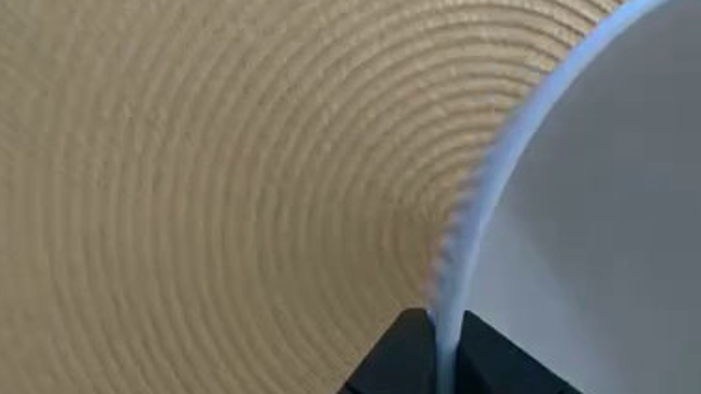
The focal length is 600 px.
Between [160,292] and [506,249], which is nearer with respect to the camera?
[506,249]

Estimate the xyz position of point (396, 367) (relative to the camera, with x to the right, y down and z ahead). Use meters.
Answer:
(0.006, 0.023, 0.078)

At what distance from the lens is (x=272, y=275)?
0.657ft

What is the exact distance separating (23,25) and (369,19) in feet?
0.33

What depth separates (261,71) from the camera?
18.9 cm

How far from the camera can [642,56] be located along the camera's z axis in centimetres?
11.2

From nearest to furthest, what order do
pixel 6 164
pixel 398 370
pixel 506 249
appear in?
pixel 398 370 → pixel 506 249 → pixel 6 164

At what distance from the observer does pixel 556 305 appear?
129mm

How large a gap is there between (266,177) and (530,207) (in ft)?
0.32

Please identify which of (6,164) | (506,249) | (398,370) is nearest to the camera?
(398,370)

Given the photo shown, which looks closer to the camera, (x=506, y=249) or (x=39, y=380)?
(x=506, y=249)

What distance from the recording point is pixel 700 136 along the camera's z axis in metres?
0.12

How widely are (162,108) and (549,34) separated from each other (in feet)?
0.41

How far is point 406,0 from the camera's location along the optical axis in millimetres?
191

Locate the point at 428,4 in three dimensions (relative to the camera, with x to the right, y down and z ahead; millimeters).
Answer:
(25, -60, 192)

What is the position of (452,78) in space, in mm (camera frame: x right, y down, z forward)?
(34, -38, 197)

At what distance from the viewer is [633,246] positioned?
131mm

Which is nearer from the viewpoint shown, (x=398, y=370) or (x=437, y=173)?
(x=398, y=370)

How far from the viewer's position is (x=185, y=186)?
0.629 feet

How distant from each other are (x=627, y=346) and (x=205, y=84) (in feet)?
0.46

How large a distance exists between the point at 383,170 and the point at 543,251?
0.08 meters

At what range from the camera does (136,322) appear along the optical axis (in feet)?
0.64

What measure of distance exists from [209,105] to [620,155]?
0.12 meters
